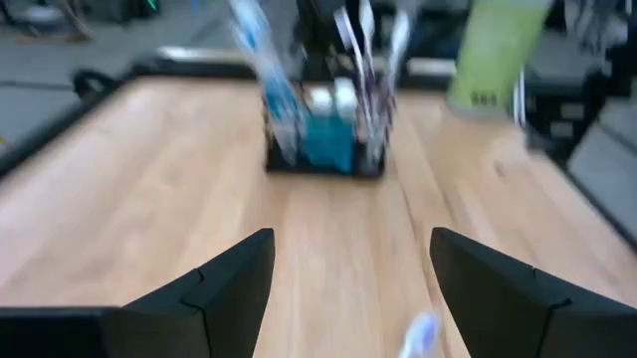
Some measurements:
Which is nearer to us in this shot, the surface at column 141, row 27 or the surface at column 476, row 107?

The surface at column 476, row 107.

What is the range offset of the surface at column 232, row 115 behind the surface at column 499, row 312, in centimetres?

47.1 cm.

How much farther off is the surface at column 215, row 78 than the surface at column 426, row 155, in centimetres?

18.2 cm.

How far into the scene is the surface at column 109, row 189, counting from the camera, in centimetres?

38.5 cm.

